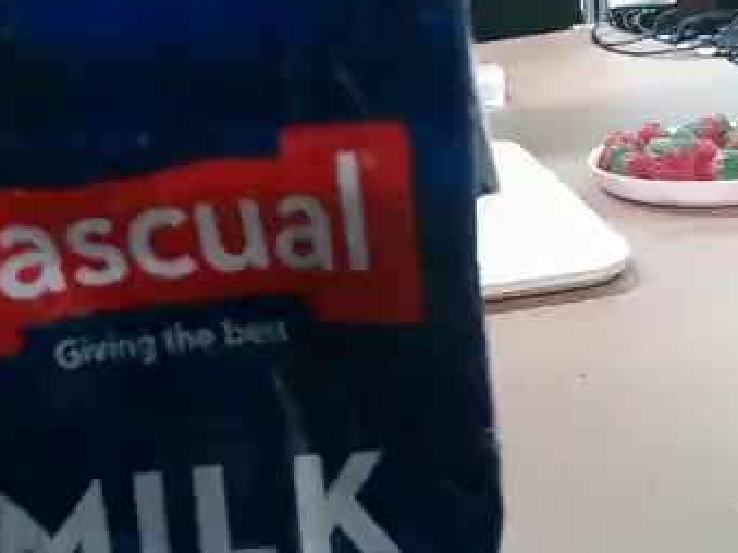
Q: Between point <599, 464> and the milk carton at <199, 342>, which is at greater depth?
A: Farther: point <599, 464>
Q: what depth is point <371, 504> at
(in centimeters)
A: Around 8.8 centimeters.
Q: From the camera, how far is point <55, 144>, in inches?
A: I'd say 3.0 inches.
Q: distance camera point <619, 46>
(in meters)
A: That's 1.408 meters.
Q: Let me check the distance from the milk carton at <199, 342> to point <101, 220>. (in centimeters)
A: About 1.5 centimeters apart.
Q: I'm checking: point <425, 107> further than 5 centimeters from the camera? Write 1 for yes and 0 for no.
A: 1
